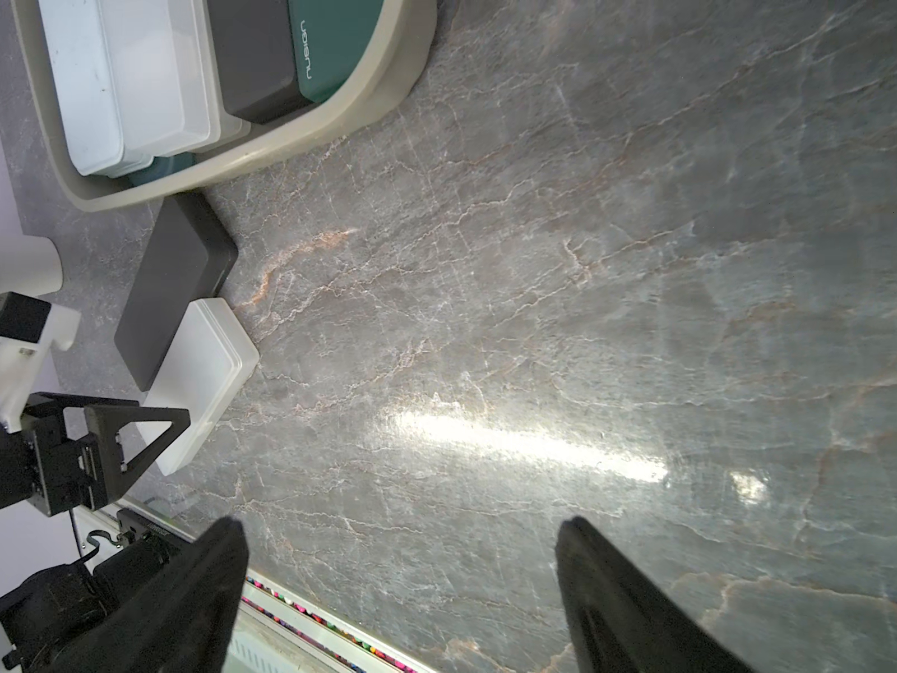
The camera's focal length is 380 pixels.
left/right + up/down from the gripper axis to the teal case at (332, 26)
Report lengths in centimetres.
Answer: Left 3.4cm / up 13.1cm.
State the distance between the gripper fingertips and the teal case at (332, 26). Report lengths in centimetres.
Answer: About 21.9cm.
